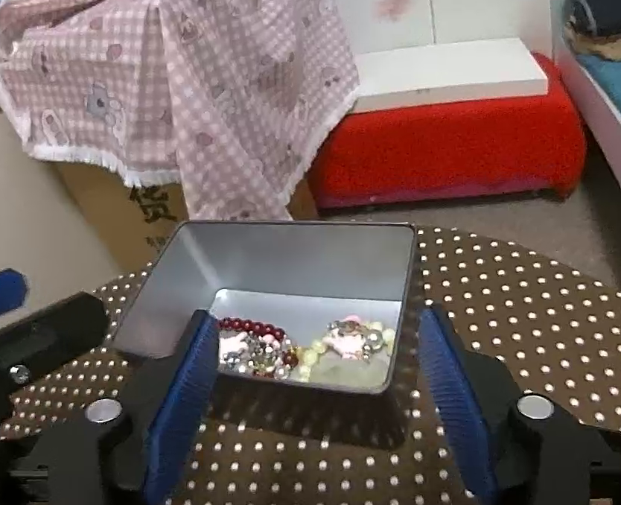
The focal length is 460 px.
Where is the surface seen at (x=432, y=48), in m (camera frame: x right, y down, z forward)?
(0.366, -0.601, 1.239)

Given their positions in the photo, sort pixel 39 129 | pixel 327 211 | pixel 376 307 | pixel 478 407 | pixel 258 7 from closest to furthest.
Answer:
pixel 478 407 → pixel 376 307 → pixel 39 129 → pixel 258 7 → pixel 327 211

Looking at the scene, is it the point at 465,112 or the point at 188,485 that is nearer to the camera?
the point at 188,485

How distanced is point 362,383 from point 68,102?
77.0cm

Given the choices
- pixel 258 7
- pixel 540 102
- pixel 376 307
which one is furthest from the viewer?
pixel 540 102

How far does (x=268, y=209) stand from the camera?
816 millimetres

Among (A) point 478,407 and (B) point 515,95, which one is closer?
(A) point 478,407

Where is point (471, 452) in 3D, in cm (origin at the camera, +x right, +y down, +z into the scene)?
(3.0, 3.8, 7.7)

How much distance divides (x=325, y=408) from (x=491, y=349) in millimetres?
104

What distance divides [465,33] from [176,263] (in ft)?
4.246

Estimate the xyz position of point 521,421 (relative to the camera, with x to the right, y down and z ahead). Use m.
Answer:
(0.037, 0.031, 0.072)

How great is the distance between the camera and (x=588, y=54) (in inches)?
37.62

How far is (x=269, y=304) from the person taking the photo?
0.295 m

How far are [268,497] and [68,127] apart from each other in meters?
0.796

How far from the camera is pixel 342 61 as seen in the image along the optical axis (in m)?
1.122

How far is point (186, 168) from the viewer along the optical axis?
0.709m

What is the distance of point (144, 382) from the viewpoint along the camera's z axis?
0.290ft

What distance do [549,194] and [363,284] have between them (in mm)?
1212

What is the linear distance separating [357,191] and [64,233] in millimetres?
779

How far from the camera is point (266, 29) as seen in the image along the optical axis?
2.906 ft

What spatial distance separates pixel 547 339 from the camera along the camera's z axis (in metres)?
0.227

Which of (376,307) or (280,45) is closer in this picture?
(376,307)

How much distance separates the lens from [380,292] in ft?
0.876
